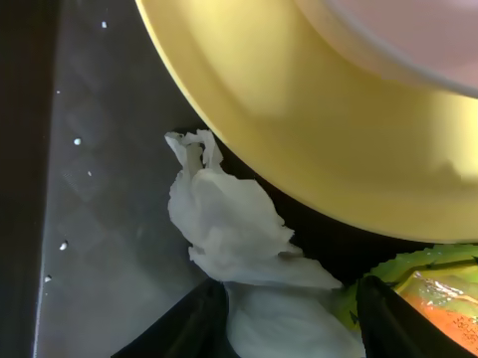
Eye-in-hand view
Q: Tell me how much farther the gripper must advance to line up with the yellow plate at [366, 129].
A: 27 mm
Q: Looking at this frame, how far are the fingertips from the yellow-green snack wrapper at [465, 297]?
A: 53 mm
Q: Along the gripper frame's vertical axis, how far is the yellow plate at [366, 129] from where the gripper points?
A: 42 mm up
Q: Shift needed to aim at the crumpled white tissue at [232, 224], excluding any forward motion?
A: 14 mm left and 25 mm up
Q: What lateral correction lines the TCP up with the yellow plate at [366, 129]?
A: 25 mm right
